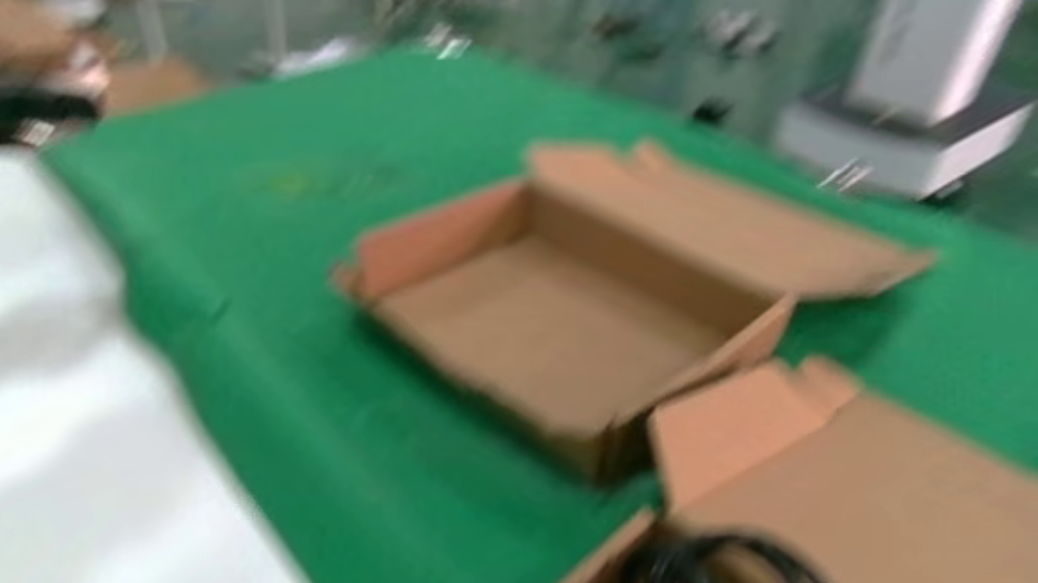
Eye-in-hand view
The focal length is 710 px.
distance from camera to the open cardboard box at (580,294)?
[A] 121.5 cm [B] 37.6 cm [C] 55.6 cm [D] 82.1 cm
[C]
